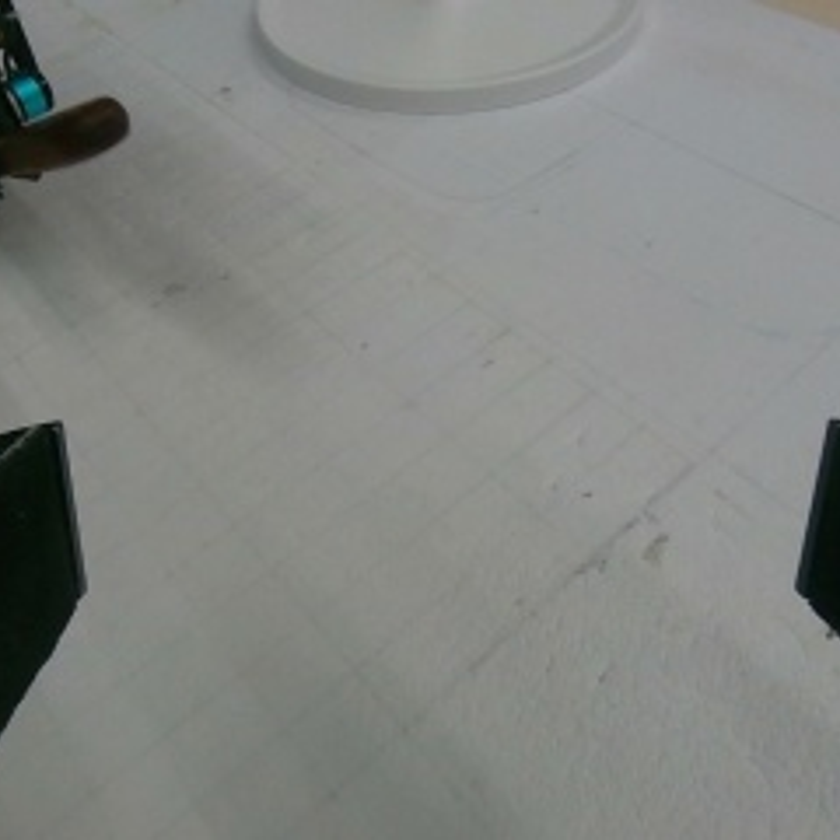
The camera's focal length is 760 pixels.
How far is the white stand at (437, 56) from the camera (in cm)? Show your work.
True size ~ 16.7 cm
Edges: (274, 56), (614, 56)
Size in pixels = 614 - 274 = 340 px
Depth = focal length * true size / size in pixels = 760 * 16.7 / 340 = 37.3 cm
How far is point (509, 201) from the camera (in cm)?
31.4
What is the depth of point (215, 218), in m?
0.326
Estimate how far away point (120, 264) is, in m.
0.314
